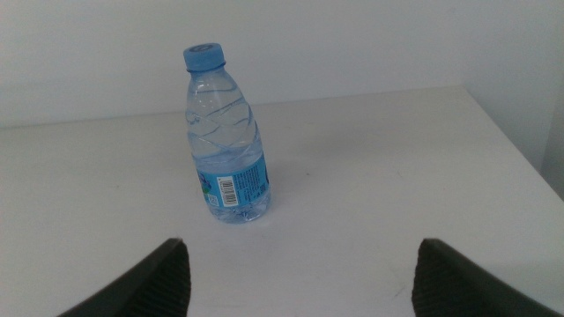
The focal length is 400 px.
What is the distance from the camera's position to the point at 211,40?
1.969 ft

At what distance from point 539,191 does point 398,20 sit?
0.309 meters

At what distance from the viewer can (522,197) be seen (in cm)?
37.5

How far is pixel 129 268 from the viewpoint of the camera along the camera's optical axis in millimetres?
357

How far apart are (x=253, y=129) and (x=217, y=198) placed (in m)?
0.073

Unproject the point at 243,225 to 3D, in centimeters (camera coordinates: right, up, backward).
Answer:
(-3.7, -6.6, -38.8)

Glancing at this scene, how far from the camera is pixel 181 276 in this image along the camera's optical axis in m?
0.109

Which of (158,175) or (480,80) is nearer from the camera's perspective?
(158,175)

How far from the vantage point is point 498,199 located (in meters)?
0.377

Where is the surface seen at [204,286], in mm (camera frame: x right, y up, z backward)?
(-63, -105, -328)

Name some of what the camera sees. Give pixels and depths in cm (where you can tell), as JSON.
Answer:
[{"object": "water bottle", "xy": [224, 136]}, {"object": "desk", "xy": [397, 176], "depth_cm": 43.0}]

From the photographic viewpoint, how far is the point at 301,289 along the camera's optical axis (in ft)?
1.026

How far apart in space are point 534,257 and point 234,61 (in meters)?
0.467

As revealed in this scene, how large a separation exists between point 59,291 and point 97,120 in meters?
0.396

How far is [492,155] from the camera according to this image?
443 millimetres

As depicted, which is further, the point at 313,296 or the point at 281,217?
the point at 281,217

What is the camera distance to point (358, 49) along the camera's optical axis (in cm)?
59.8

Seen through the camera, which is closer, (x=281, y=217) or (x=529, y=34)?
(x=281, y=217)
